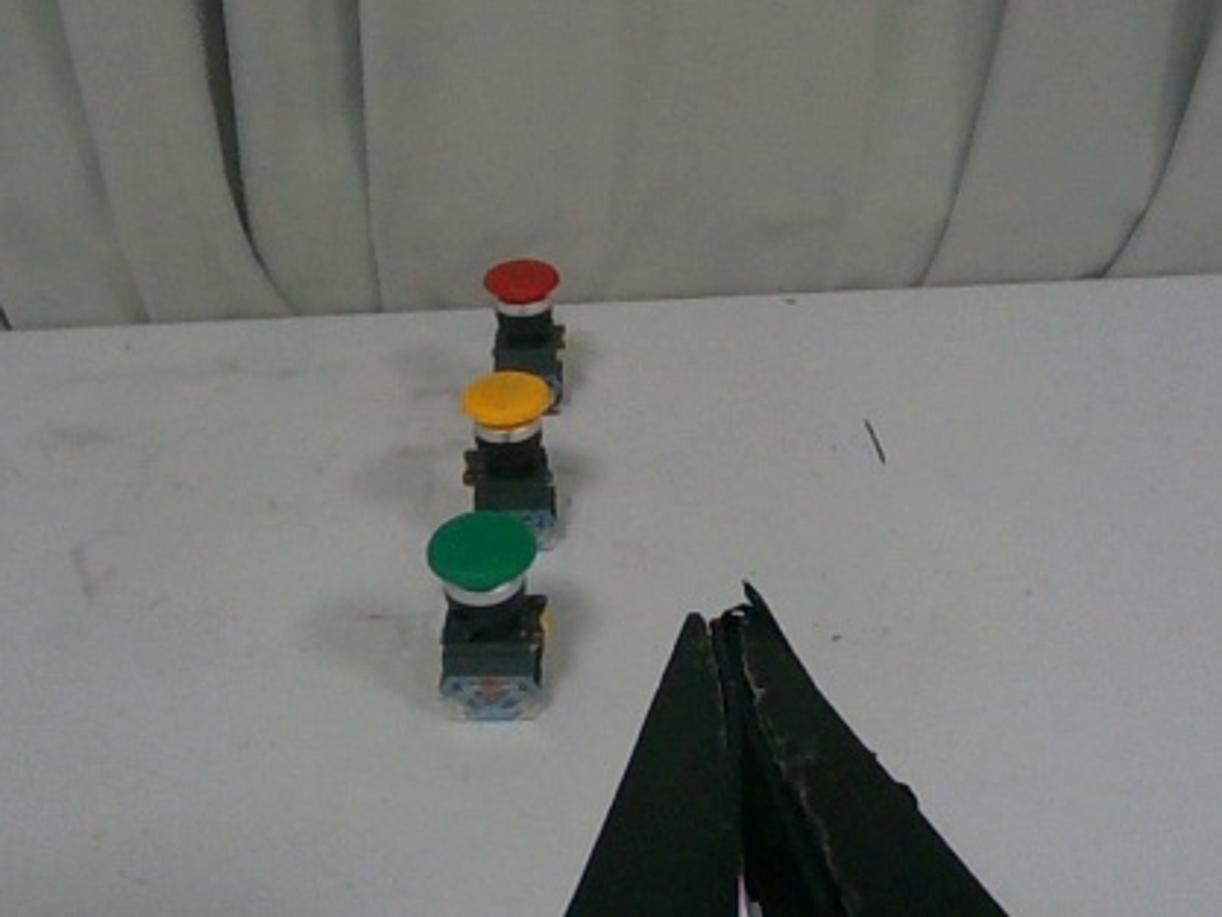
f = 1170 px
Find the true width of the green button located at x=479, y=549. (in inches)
1.4 inches, roughly.
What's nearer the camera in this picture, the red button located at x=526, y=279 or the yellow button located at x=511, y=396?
The yellow button is closest.
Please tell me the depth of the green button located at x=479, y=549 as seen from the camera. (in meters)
That's 0.404 meters.
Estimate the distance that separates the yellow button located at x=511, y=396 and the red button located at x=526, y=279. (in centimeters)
It's about 10.9 centimeters.
